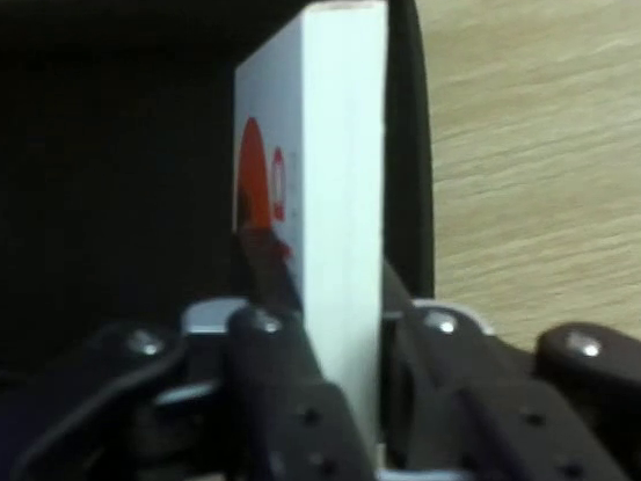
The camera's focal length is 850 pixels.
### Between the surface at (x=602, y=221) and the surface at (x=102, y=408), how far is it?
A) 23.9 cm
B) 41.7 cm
A)

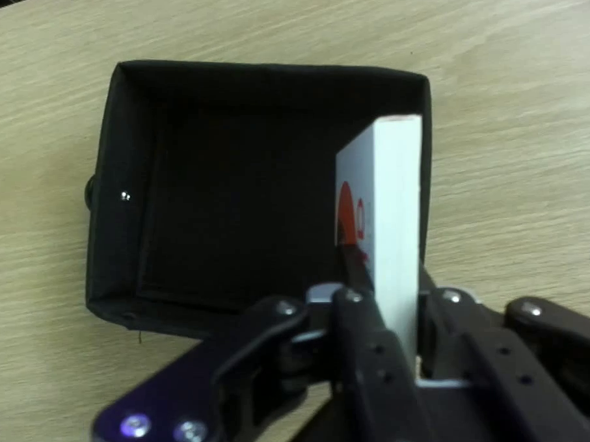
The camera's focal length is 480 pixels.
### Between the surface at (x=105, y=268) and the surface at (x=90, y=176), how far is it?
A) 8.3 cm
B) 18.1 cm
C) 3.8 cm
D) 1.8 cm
A)

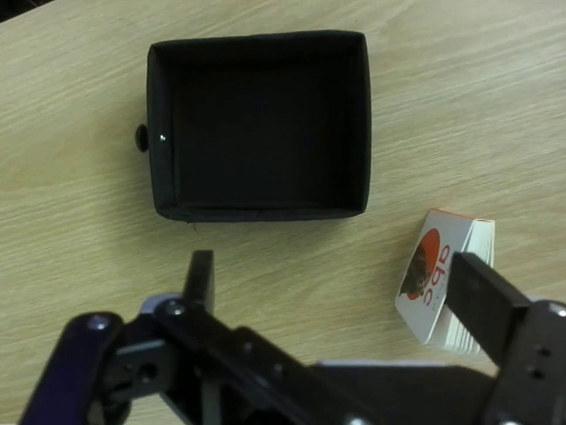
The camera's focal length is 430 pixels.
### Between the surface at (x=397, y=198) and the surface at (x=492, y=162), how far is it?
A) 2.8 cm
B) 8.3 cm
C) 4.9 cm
B)

